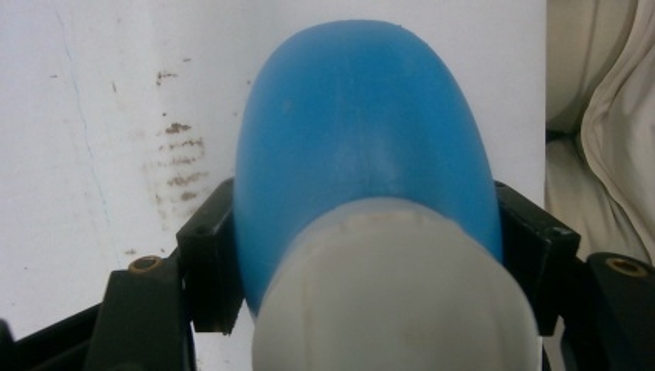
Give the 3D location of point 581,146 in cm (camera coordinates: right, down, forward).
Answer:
(25.9, -4.1, 34.0)

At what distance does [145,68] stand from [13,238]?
6.16 inches

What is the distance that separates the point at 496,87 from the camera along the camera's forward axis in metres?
0.212

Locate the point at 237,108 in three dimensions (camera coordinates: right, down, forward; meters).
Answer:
(-0.059, -0.050, 0.217)

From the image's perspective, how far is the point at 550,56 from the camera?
31.4cm

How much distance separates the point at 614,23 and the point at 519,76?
0.571ft

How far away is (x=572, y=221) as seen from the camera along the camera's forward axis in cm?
33.9

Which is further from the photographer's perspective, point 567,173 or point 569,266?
point 567,173

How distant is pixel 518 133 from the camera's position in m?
0.217

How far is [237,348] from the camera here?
0.248 meters

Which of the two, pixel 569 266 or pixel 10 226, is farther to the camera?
pixel 10 226

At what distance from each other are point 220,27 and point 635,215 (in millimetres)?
388

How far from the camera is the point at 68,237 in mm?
235

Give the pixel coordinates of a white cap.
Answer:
[394,297]

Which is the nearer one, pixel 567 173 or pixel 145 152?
pixel 145 152

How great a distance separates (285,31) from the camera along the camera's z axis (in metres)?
0.208

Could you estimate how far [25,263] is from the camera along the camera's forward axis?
0.239 meters

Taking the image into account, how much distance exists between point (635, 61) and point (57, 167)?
472 mm
